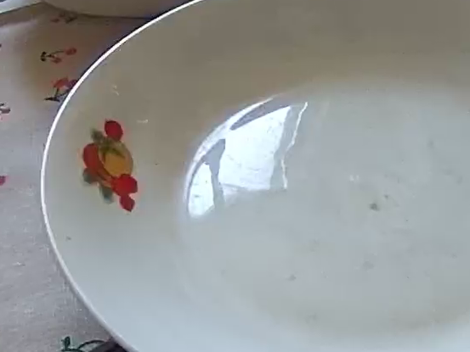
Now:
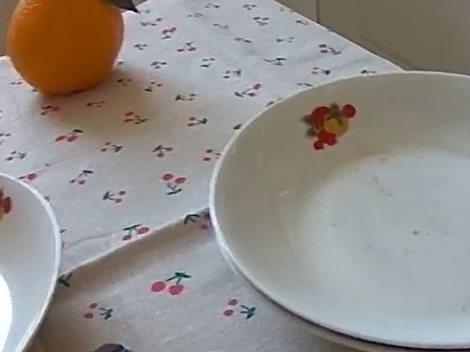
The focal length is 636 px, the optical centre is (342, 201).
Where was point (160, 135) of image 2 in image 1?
out of view
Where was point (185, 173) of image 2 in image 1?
out of view
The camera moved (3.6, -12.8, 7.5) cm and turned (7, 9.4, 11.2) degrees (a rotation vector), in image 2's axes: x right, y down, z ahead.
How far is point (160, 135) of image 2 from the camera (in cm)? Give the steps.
Same point in image 1: out of view, so can't triangulate
Depth ≈ 35.8 cm
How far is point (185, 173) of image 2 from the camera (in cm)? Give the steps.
Same point in image 1: out of view, so can't triangulate
Depth ≈ 32.8 cm
